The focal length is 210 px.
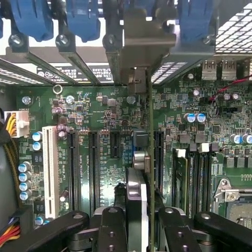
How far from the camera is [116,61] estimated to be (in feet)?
0.378

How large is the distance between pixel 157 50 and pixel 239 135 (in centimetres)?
14.0

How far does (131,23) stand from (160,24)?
0.012 m

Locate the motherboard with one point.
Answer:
(98, 113)

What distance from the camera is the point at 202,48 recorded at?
3.51 inches

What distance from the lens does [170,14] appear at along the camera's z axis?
0.080m

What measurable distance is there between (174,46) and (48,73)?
0.095 m

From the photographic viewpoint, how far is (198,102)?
0.198 metres

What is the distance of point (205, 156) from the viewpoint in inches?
7.75

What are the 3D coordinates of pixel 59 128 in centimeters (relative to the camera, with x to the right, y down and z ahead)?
(-6.1, 0.2, 19.1)

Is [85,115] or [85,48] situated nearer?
[85,48]

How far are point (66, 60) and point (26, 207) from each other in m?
0.158

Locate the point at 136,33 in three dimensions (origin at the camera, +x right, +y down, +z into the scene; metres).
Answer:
(0.004, -0.039, 0.088)

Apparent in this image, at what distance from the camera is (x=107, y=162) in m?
0.201

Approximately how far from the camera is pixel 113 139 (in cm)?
19.7

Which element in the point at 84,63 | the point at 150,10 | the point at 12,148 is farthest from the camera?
the point at 12,148

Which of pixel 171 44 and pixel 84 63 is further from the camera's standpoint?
pixel 84 63

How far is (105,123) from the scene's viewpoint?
19.9 cm

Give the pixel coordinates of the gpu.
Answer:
[142,158]
